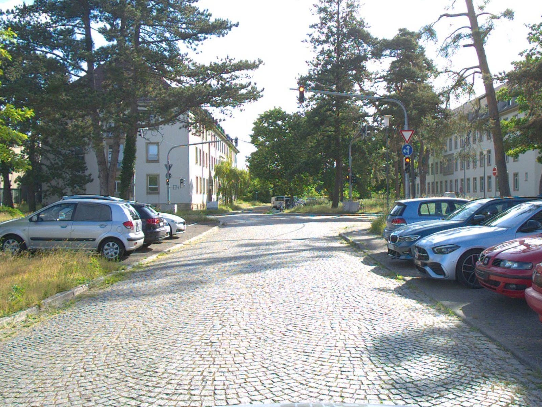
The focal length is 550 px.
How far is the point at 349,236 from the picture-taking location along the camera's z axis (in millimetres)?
20944

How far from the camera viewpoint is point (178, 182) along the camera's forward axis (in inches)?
2489

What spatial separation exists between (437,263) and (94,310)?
5.82 metres

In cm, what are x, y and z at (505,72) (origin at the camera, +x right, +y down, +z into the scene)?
(676, -359, 1546)

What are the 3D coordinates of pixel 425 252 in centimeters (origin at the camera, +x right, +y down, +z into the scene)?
(283, 85, 987)

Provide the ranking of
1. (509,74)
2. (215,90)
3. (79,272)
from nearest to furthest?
(79,272)
(509,74)
(215,90)

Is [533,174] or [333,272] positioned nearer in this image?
[333,272]

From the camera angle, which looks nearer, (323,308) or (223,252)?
(323,308)

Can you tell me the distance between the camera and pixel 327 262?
13268mm

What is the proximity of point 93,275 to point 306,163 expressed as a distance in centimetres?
4653

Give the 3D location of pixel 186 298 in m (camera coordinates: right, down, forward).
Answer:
(-1.30, 1.39, 8.52)

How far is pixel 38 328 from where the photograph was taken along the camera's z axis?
7122mm

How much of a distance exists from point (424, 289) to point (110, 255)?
26.9ft

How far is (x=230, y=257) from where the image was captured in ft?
47.7

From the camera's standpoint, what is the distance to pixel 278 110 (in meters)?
72.5

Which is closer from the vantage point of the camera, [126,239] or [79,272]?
[79,272]

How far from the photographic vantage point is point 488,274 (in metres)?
7.91

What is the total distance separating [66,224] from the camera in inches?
554

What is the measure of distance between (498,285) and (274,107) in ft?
219

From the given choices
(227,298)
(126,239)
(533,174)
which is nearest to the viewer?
(227,298)

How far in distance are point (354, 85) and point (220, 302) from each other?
5428cm

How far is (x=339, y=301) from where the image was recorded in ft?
26.6

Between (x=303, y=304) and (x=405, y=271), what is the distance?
14.5 feet
